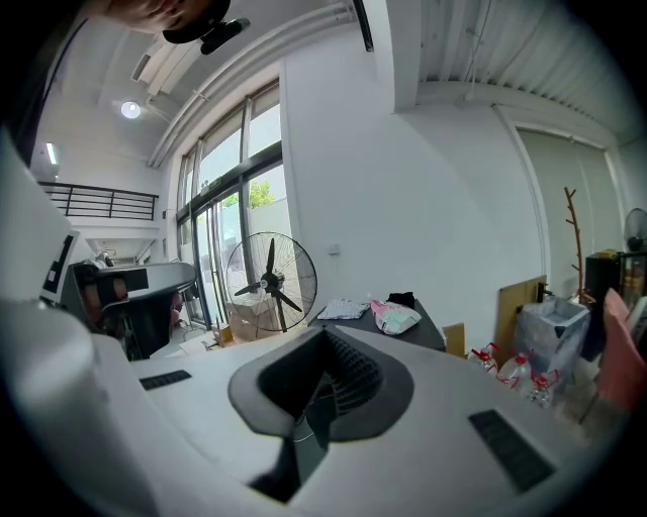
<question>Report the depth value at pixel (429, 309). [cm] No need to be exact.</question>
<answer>Roughly 115 centimeters from the viewpoint.</answer>
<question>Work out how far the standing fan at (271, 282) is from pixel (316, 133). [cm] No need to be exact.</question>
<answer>~159 centimeters</answer>
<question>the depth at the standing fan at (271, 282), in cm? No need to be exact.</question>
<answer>Looks like 121 centimeters.</answer>
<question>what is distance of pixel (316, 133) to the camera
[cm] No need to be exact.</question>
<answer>139 centimeters.</answer>
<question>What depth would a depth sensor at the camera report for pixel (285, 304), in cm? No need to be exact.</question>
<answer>Somewhere near 137 centimeters.</answer>
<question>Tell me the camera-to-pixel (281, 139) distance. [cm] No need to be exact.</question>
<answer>That's 154 centimeters.</answer>
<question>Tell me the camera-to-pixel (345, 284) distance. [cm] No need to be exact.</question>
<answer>140 centimeters, roughly.</answer>
